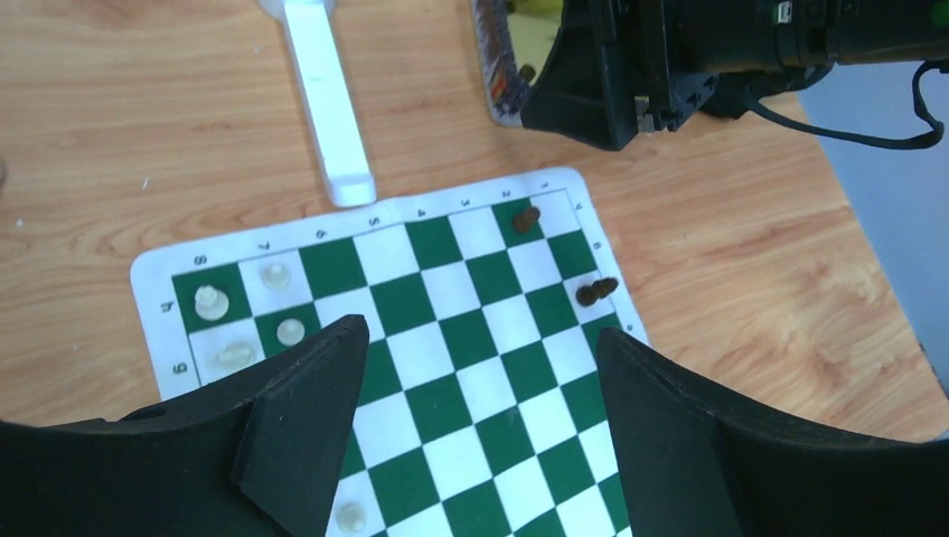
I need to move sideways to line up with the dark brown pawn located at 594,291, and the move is 0.082 m right.
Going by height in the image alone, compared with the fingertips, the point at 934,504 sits lower.
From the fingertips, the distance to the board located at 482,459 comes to 0.204 m.
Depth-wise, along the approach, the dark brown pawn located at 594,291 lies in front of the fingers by 0.144 m.
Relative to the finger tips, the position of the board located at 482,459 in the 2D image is lower.
